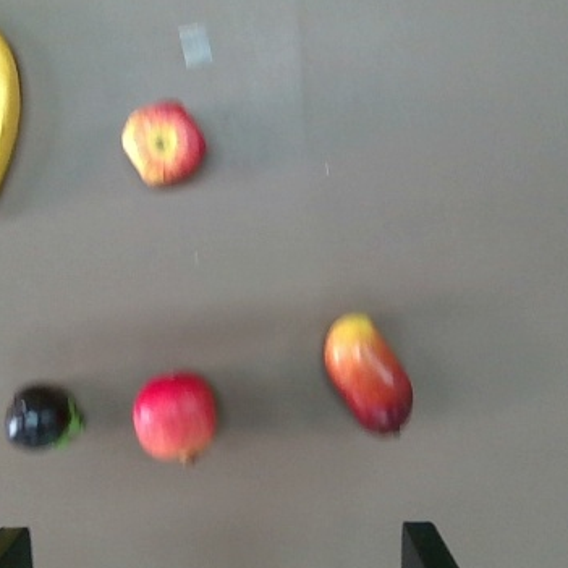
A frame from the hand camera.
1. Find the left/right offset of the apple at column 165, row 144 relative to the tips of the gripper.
70 mm left
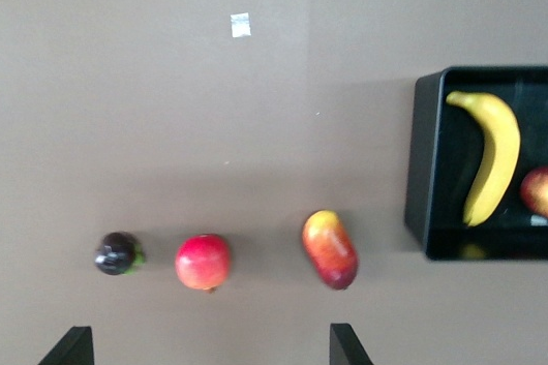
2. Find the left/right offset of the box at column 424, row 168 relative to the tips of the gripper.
249 mm right
